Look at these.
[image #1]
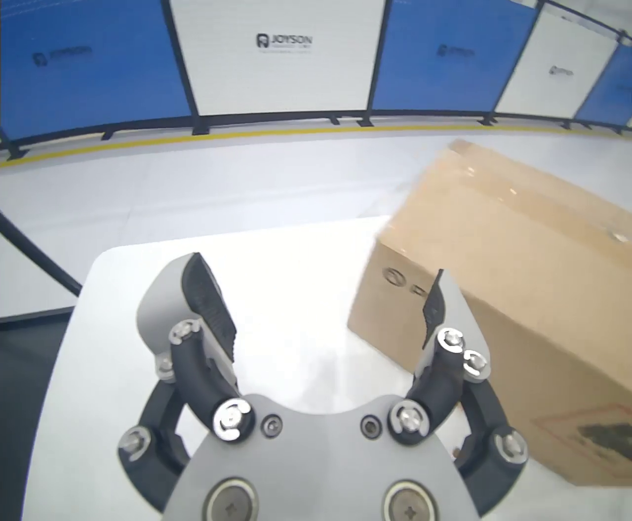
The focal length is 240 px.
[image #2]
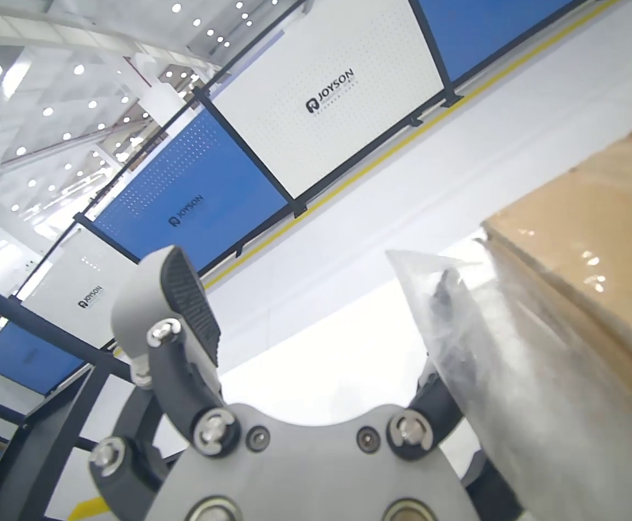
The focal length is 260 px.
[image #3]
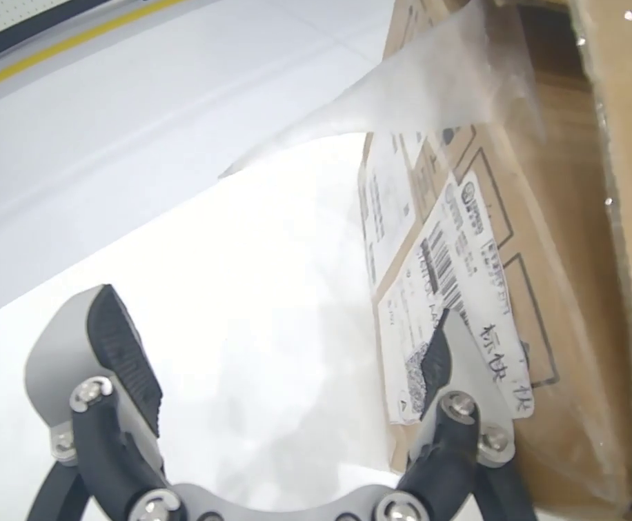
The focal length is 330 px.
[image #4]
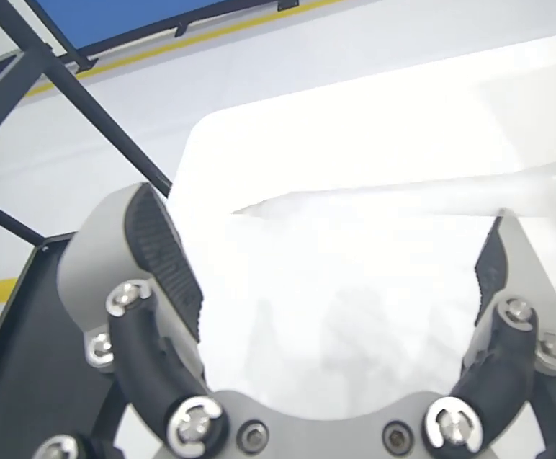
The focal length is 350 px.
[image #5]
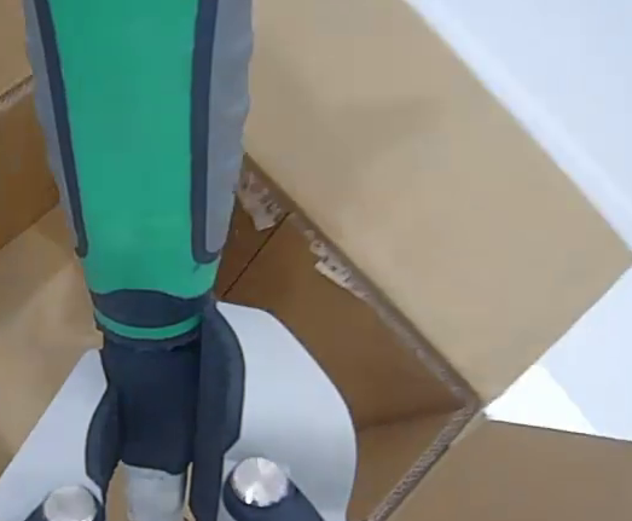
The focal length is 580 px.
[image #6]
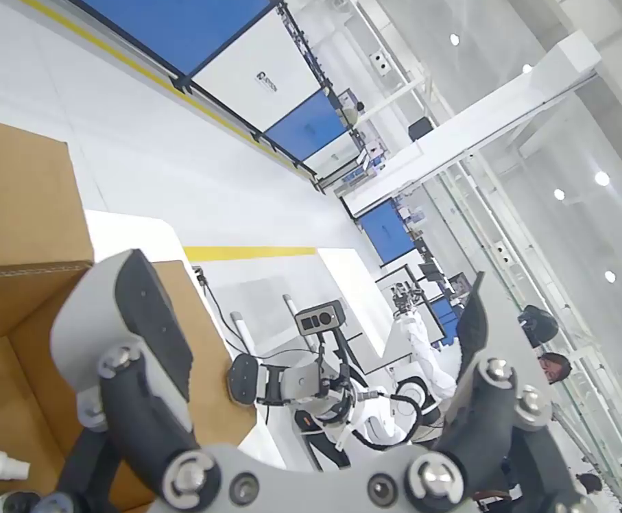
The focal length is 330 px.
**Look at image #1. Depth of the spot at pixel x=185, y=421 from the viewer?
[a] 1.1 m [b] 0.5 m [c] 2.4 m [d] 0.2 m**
[d] 0.2 m

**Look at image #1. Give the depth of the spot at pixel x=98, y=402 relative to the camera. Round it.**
0.2 m

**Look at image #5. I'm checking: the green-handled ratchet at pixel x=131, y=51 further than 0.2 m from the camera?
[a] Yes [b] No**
[b] No

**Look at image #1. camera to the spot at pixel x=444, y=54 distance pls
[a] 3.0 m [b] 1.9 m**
[b] 1.9 m

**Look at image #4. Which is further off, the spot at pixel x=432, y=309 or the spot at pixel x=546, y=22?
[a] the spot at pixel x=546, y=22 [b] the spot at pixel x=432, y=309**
[a] the spot at pixel x=546, y=22

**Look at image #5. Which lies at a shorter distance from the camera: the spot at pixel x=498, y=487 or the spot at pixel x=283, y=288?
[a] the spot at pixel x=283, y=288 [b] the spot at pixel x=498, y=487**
[b] the spot at pixel x=498, y=487

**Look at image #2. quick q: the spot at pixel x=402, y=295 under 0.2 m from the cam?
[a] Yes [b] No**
[b] No

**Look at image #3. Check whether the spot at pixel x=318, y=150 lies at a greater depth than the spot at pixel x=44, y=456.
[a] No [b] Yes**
[b] Yes

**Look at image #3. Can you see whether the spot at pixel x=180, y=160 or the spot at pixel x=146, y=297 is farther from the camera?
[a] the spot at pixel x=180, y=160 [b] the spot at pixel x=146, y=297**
[a] the spot at pixel x=180, y=160

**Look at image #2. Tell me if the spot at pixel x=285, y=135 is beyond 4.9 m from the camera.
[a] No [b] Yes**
[a] No

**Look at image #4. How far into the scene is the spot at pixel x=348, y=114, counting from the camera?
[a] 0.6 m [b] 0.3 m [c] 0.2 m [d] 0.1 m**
[b] 0.3 m

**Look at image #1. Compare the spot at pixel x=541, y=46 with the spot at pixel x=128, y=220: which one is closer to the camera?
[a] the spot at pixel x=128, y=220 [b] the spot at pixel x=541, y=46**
[a] the spot at pixel x=128, y=220

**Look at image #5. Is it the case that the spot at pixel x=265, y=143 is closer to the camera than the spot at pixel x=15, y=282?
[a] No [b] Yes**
[b] Yes

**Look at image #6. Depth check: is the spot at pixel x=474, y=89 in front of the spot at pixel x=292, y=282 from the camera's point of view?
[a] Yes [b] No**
[b] No

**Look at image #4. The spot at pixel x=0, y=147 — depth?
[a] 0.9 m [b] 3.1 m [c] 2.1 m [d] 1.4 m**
[c] 2.1 m

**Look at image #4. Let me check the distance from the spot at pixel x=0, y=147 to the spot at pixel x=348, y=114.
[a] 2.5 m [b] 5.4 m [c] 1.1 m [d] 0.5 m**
[a] 2.5 m

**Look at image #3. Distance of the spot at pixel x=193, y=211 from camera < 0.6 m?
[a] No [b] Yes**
[b] Yes

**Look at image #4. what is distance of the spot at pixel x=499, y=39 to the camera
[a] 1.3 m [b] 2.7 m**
[a] 1.3 m

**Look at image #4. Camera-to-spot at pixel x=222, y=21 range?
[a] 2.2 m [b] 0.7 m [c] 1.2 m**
[a] 2.2 m

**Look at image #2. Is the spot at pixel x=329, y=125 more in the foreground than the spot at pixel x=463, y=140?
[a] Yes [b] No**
[b] No

